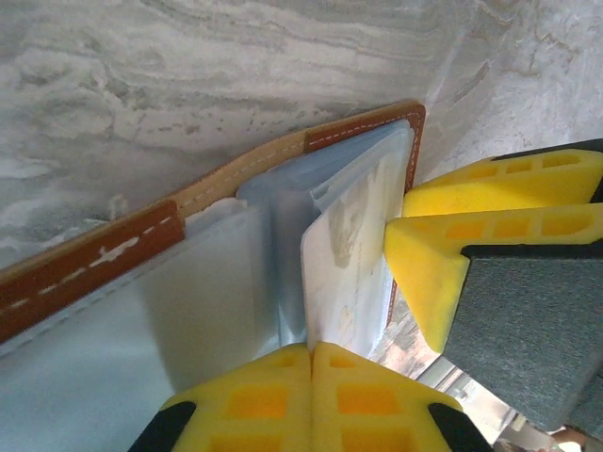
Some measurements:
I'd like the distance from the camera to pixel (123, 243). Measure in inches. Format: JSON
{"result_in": 2.7}
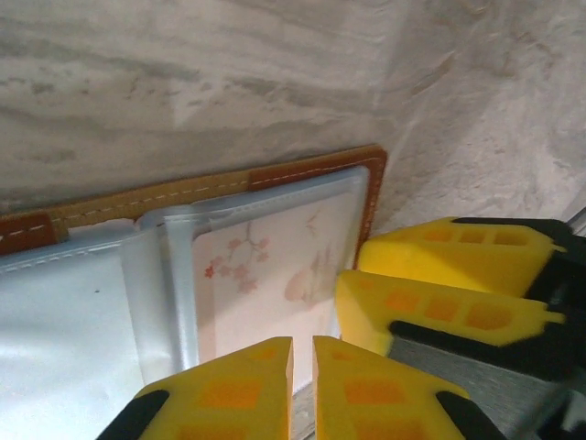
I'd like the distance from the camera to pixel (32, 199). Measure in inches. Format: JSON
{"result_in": 2.7}
